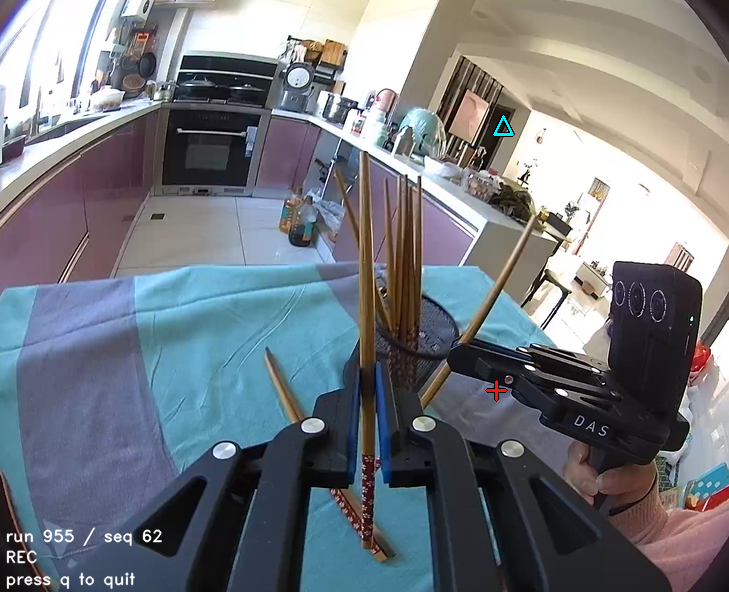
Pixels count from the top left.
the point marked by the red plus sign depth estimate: 1 foot
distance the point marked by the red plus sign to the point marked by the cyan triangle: 15 feet
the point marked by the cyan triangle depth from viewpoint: 11 feet
